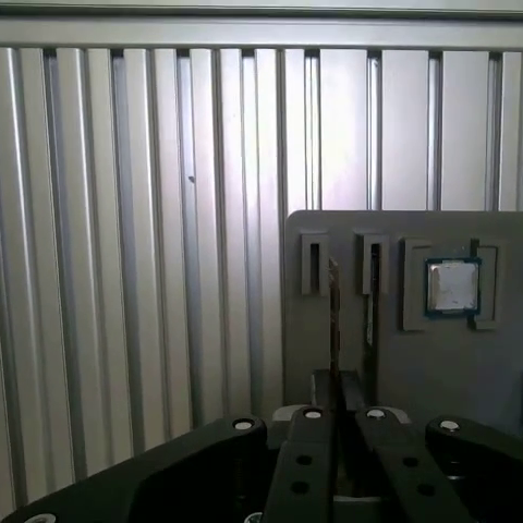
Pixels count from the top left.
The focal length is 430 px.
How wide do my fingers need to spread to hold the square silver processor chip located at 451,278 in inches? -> Approximately 1.2 inches.
